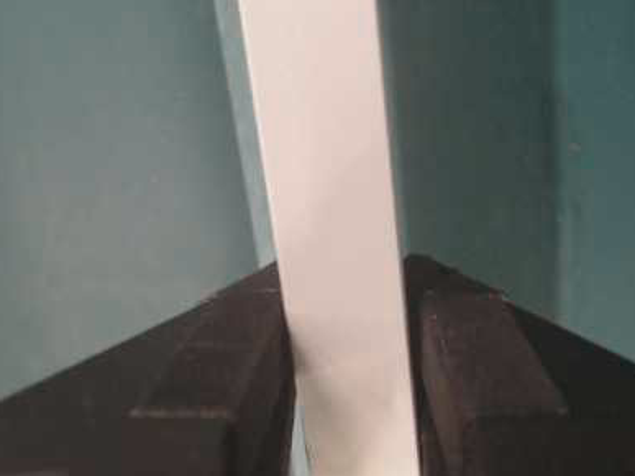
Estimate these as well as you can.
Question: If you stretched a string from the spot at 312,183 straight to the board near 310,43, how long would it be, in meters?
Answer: 0.016 m

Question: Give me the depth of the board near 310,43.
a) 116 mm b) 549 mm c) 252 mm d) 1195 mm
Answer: a

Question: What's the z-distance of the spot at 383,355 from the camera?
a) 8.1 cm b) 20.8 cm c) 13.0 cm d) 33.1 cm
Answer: c

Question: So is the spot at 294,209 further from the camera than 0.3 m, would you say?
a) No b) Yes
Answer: a

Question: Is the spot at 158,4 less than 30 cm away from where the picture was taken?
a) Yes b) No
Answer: a

